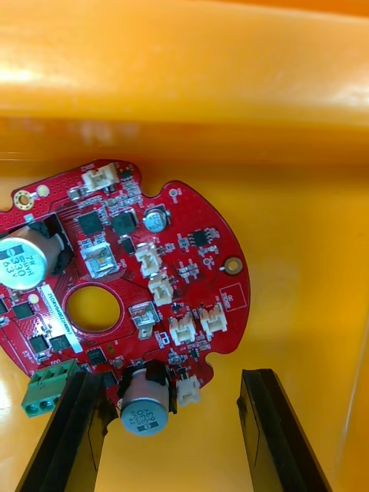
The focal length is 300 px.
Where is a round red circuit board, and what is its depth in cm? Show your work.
Pixel: (114, 284)
Endpoints: (125, 162), (125, 426)
Size in pixels = 426 − 162 = 264 px
True size ≈ 8.3 cm
Depth = focal length × true size / size in pixels = 300 × 8.3 / 264 = 9.4 cm
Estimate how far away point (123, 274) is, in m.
0.101
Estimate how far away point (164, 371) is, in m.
0.107
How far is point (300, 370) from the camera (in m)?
0.136
